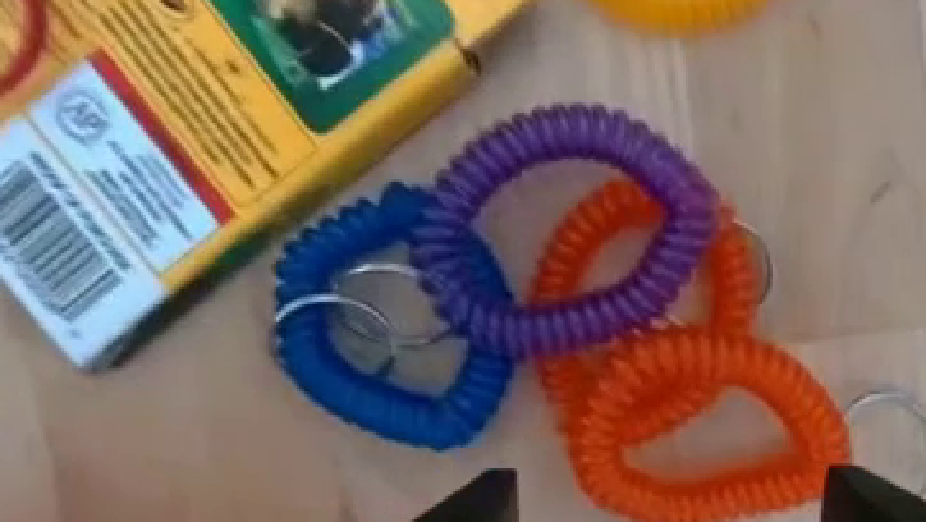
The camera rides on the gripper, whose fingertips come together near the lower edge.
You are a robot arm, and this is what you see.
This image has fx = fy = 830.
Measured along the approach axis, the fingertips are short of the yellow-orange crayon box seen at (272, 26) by 6 cm.
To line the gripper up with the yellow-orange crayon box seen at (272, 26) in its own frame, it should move 7 cm to the left and 6 cm up.
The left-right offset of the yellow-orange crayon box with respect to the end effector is 7 cm to the left.
